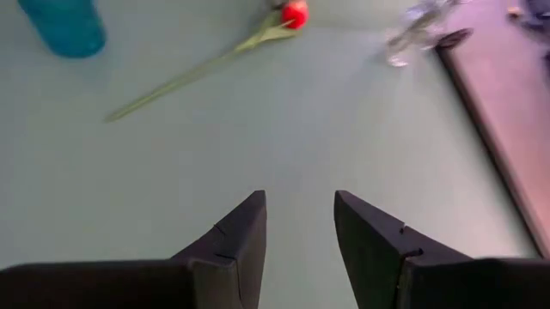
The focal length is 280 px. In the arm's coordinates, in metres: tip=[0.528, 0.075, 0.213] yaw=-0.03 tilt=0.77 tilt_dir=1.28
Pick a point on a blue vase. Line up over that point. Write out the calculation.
Blue vase: at (65, 20)
Spot straight below the gripper: (242, 242)
Gap right in the picture ~ -0.196 m
Gap up in the picture ~ 0.205 m
Picture right, in the arm's axes = (cos(yaw), sin(yaw)) = (cos(-0.03), sin(-0.03)) = (1.000, -0.030)
Picture up, in the arm's axes = (-sin(yaw), cos(yaw)) = (0.030, 1.000)
Move = gap right * picture right + gap up * picture up = -0.196 * (1.000, -0.030) + 0.205 * (0.030, 1.000) = (-0.190, 0.211) m
Goal = tip + move = (0.528, 0.075) + (-0.190, 0.211) = (0.338, 0.286) m
Length of the move = sqrt((-0.190)**2 + 0.211**2) = 0.284 m
Lined up to begin with (within 0.02 m)? 0.284 >= 0.02, so no
